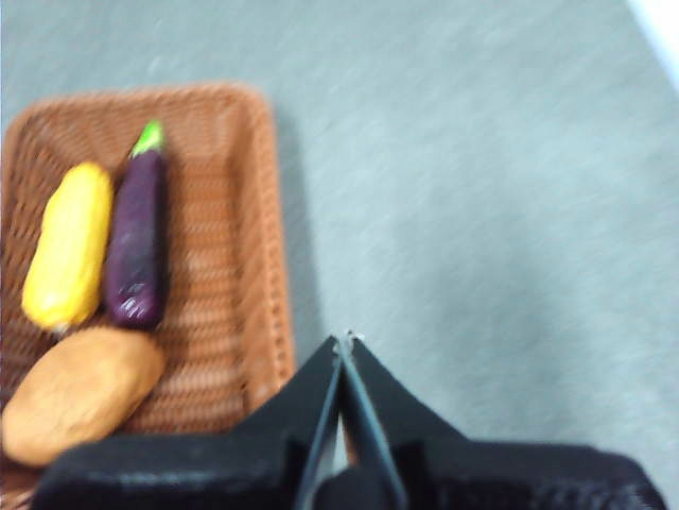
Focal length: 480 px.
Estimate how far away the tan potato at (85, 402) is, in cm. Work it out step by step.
True size ≈ 5.8 cm
Endpoints: (41, 358), (113, 431)
Apparent size = √((113 − 41)² + (431 − 358)²) = 103 px
Depth = focal length × true size ÷ apparent size = 480 × 5.8 ÷ 103 = 27.0 cm
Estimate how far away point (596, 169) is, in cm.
45.0
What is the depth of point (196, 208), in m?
0.395
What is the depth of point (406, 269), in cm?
38.9
